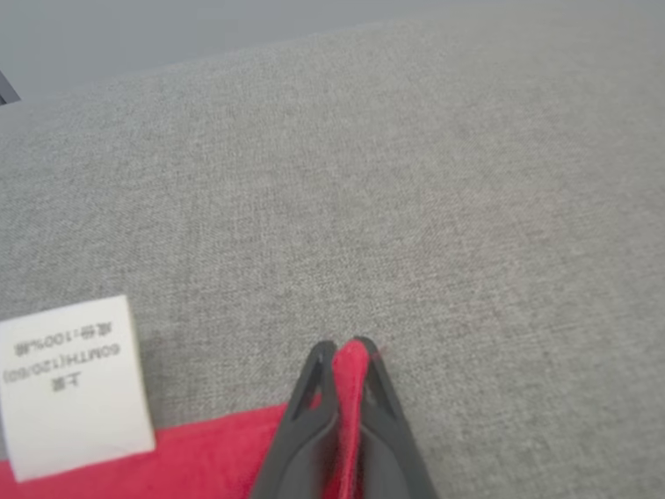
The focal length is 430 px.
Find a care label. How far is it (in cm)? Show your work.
Pixel: (66, 348)
Opposite edges: (55, 309), (86, 465)
Size in pixels = sqrt((86 - 55)^2 + (465 - 309)^2) = 159 px
Physical size ≈ 3.0 cm
Distance from the camera = focal length * physical size / size in pixels = 430 * 3.0 / 159 = 8.1 cm
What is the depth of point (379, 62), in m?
0.176
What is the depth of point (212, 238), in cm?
12.0
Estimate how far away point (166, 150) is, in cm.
15.0
